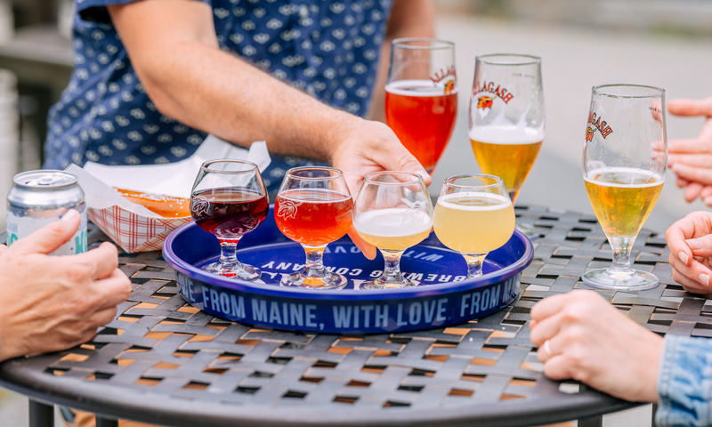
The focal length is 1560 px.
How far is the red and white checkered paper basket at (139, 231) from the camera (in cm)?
148.4
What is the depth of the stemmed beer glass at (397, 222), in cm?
138.7
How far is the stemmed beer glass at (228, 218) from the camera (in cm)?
143.2
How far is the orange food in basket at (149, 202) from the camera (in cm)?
154.6
